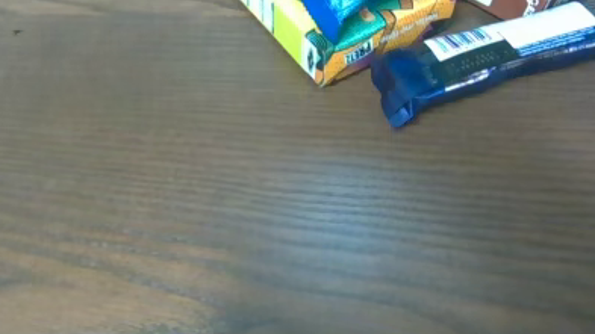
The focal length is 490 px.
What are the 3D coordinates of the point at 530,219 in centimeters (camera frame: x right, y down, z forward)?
(9.3, 2.2, 21.4)

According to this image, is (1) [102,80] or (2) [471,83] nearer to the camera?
(2) [471,83]

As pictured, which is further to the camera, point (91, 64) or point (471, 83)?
point (91, 64)

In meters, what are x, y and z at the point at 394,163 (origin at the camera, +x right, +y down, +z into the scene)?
(0.042, -0.001, 0.231)

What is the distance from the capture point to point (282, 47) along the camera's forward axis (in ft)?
0.911

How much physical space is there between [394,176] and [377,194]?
1.2 cm

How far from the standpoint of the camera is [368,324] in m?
0.189

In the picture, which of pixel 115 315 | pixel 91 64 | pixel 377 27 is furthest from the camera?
pixel 91 64

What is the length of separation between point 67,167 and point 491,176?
0.650ft

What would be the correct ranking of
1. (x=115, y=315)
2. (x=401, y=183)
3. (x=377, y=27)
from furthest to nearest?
1. (x=377, y=27)
2. (x=401, y=183)
3. (x=115, y=315)

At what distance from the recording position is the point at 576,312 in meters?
0.192

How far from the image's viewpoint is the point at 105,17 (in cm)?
30.0

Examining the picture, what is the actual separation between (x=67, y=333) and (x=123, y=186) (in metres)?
0.073

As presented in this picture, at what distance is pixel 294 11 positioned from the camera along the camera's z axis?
0.252m

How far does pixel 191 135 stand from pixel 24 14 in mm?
164

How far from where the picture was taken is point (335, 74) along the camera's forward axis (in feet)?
0.840

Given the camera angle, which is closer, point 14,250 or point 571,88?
point 14,250

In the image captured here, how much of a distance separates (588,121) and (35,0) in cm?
32.5

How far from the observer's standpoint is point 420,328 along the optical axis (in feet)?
0.617

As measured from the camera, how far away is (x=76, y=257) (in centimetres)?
20.5

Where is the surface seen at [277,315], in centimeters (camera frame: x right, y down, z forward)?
(-0.8, 5.8, 19.1)

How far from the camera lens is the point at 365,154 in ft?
0.769

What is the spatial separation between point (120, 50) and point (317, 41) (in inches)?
4.69
